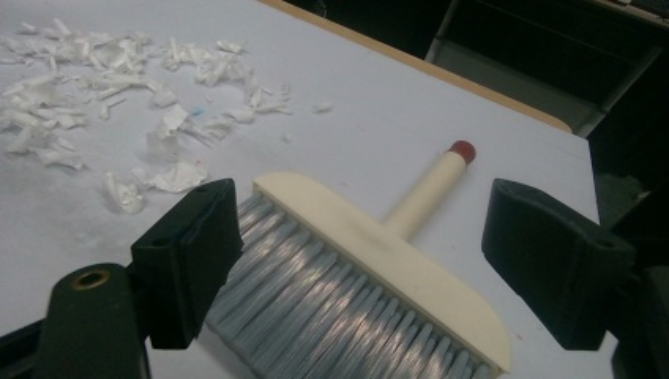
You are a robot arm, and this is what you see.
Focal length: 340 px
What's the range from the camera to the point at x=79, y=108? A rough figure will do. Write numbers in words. Two hundred forty-four millimetres.
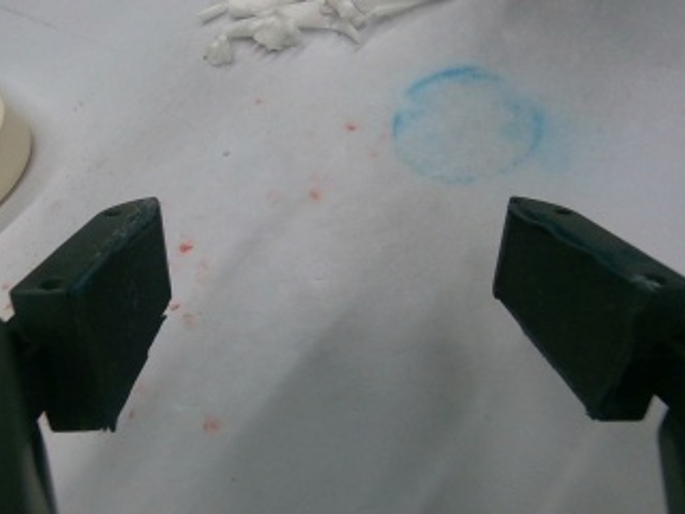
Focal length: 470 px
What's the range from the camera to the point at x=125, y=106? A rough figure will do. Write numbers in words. One hundred ninety-three millimetres.
